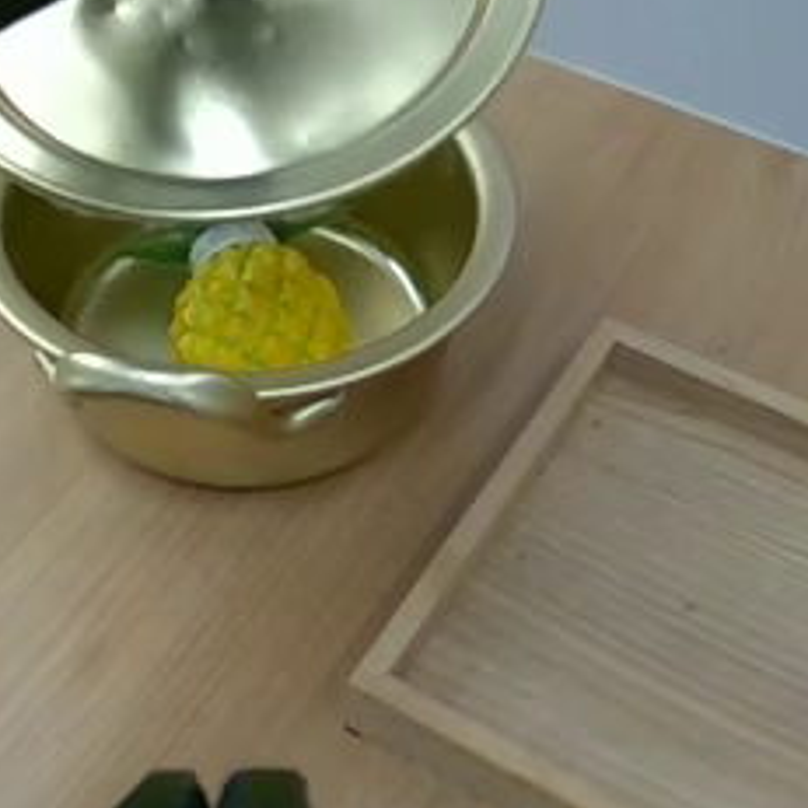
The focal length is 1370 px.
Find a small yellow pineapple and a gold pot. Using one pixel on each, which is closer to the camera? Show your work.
Small yellow pineapple: at (260, 309), depth ≈ 39.6 cm
Gold pot: at (414, 253), depth ≈ 46.9 cm
Compare the depths: 39.6 < 46.9
Closer: small yellow pineapple
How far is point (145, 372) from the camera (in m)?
0.334
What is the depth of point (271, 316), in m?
0.395
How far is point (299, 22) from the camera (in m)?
0.352
